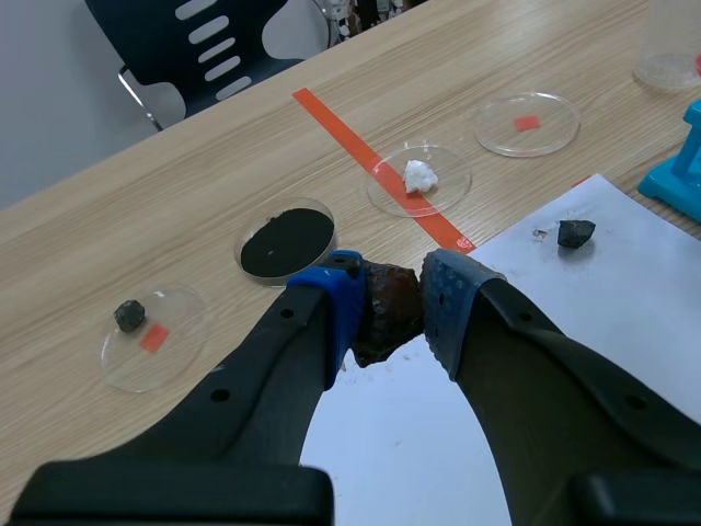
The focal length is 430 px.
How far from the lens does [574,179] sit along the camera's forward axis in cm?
34.7

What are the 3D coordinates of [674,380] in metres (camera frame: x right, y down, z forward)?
(0.181, 0.062, 0.241)

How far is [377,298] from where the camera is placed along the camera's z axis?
144 millimetres

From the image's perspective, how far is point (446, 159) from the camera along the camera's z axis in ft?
1.29

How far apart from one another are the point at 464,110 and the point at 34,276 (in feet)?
1.50

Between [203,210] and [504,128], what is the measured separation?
11.77 inches

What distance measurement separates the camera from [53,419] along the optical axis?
0.31 metres

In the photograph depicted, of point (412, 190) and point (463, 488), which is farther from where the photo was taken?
point (412, 190)

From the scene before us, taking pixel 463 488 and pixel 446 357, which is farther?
pixel 463 488

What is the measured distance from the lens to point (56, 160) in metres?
1.13

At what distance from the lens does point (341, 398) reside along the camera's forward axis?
0.910 feet

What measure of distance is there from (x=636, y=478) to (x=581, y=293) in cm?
25.8

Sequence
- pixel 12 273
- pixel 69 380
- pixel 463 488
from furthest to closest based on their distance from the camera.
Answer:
pixel 12 273 → pixel 69 380 → pixel 463 488

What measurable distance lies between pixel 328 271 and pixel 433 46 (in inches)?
19.35

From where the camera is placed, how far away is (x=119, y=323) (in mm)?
335

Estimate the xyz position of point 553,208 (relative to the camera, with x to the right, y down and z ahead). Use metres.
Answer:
(0.154, -0.048, 0.332)

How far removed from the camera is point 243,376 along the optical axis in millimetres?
83

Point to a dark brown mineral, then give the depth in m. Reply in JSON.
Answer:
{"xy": [386, 320], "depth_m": 0.143}
